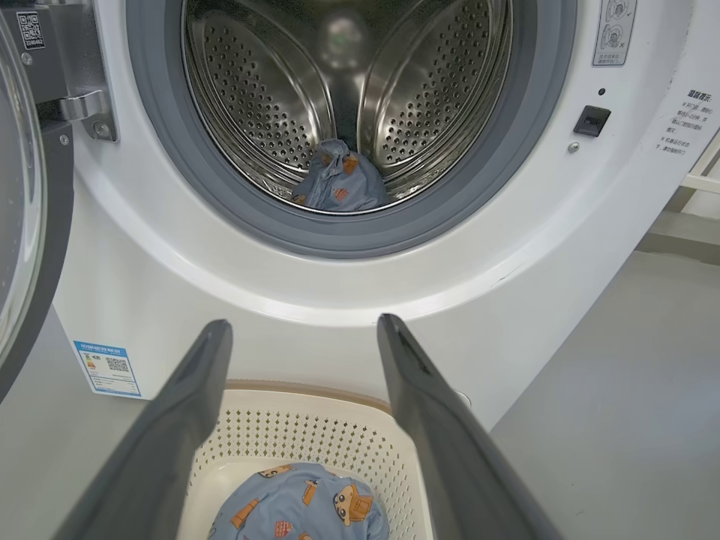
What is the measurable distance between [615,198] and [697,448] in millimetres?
659

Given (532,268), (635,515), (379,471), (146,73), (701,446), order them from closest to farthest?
(146,73)
(532,268)
(379,471)
(635,515)
(701,446)

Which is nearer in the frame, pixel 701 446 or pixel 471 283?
pixel 471 283

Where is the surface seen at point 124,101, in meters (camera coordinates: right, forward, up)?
(-0.200, 0.288, 0.145)

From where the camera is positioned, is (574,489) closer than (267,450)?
No

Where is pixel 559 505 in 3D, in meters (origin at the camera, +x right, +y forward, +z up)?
(0.287, 0.563, -0.339)

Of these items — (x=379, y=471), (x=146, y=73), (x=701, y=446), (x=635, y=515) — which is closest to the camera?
(x=146, y=73)

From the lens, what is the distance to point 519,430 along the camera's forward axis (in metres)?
0.653

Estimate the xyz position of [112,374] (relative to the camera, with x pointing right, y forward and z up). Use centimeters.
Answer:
(-33.9, 47.0, -14.5)

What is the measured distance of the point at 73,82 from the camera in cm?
25.8

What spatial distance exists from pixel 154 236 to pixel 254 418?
0.854 ft

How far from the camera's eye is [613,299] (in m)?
1.061

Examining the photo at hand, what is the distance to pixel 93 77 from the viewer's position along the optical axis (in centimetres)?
26.7

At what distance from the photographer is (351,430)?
0.476 metres

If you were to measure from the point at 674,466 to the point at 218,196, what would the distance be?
33.22 inches

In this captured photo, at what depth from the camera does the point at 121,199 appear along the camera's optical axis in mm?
336

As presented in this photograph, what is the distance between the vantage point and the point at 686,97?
0.295 metres

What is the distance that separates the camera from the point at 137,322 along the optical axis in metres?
0.414

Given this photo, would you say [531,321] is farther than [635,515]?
No

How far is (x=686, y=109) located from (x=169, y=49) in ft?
1.345

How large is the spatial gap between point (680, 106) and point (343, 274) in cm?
31.4

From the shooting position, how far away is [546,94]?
30.3 cm

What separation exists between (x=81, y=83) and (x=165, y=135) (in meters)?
0.073
